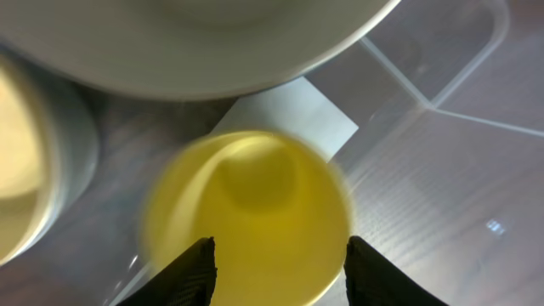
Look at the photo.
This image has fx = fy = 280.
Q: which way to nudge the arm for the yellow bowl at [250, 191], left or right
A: left
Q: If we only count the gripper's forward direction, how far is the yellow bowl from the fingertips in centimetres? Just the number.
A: 7.2
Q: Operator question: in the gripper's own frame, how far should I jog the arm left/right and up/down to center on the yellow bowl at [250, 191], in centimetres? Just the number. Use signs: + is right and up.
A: -1.4, -2.4
